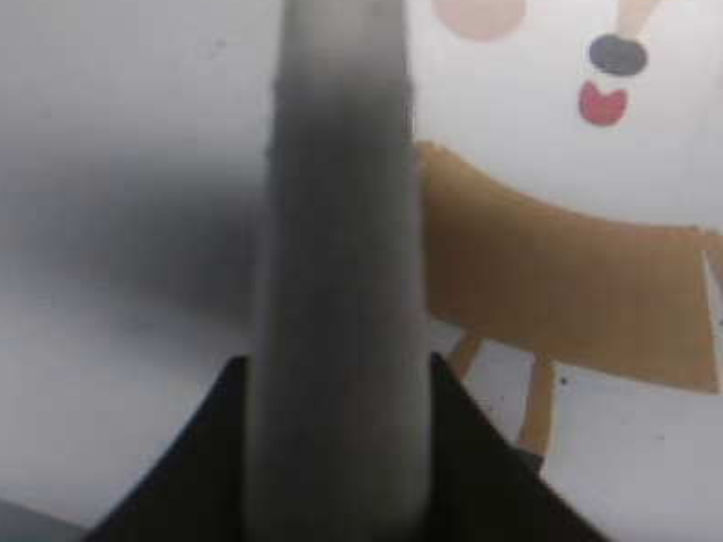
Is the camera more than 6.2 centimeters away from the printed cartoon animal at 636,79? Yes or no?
yes
